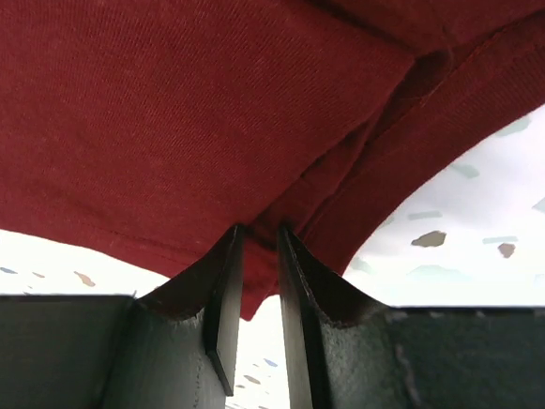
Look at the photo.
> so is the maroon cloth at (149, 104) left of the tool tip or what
yes
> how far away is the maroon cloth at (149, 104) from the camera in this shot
approximately 111 millimeters
